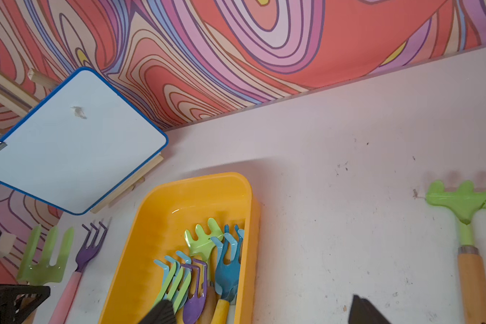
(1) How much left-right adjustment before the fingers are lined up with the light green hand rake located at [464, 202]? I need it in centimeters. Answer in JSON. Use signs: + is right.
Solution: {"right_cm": 25.2}
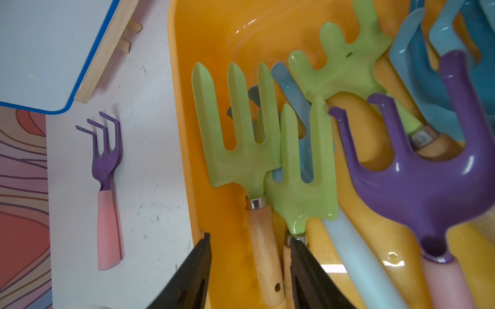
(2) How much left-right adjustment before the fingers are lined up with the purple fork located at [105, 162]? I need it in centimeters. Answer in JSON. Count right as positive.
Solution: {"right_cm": -22.0}
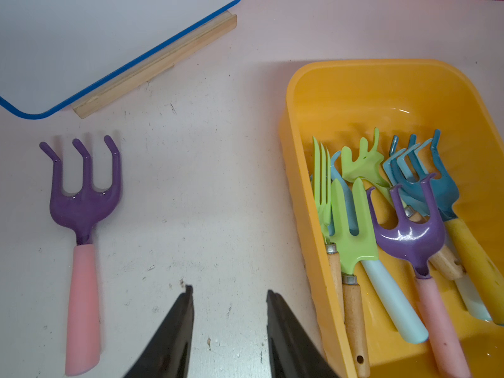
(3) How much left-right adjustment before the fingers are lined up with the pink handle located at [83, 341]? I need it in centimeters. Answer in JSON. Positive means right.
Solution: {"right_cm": -12.8}
